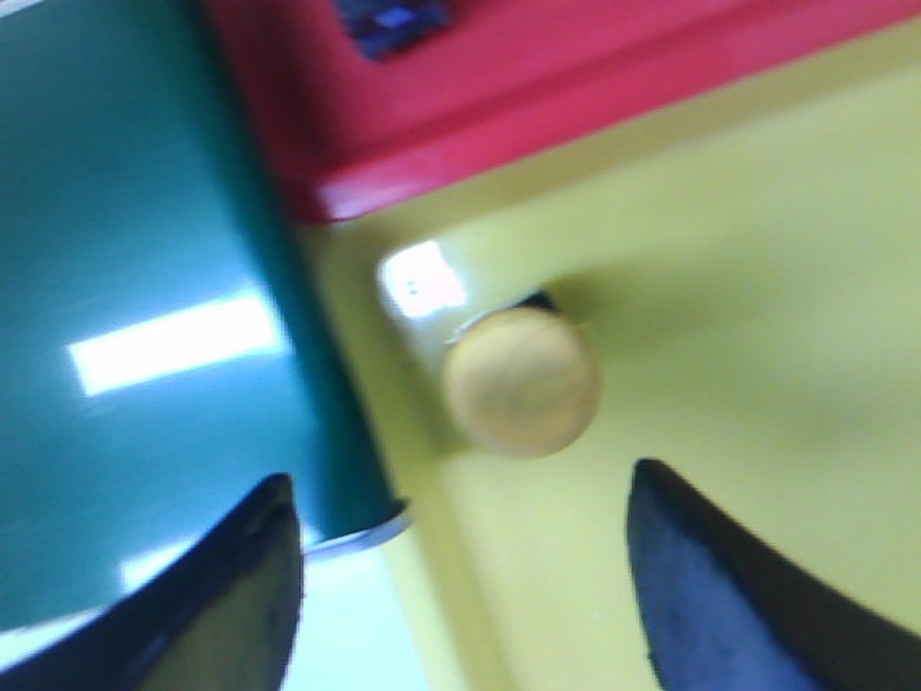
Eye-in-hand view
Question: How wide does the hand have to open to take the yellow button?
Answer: Around 3.8cm

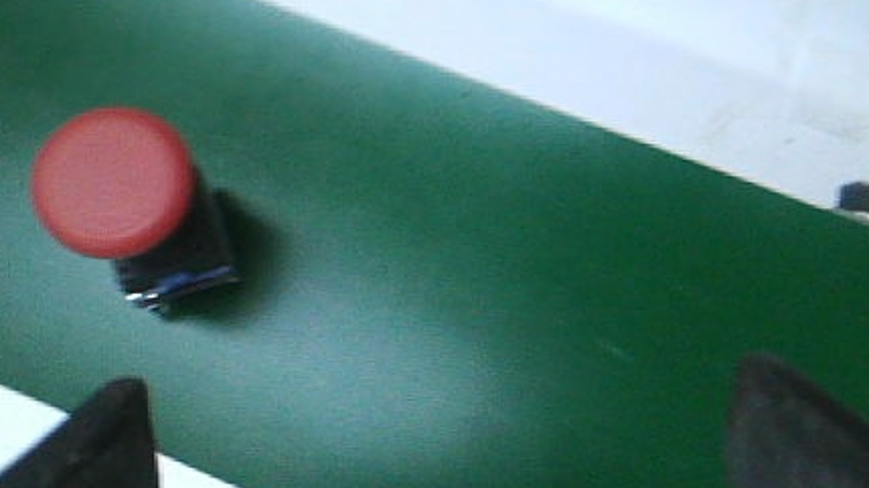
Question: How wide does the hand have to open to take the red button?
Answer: Around 3.5cm

